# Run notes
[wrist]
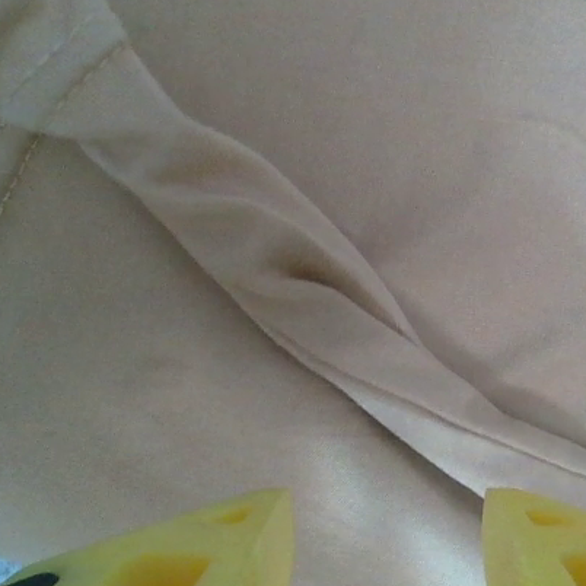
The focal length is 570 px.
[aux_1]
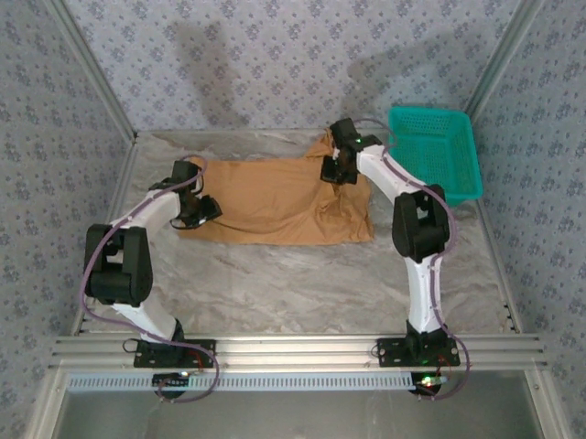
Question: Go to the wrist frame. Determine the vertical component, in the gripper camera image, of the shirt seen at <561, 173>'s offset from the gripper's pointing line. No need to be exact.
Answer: Up: 39 millimeters.

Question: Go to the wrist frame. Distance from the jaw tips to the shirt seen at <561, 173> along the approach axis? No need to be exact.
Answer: 78 millimeters.

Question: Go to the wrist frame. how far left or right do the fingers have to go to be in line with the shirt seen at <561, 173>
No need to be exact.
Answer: Right: 45 millimeters.

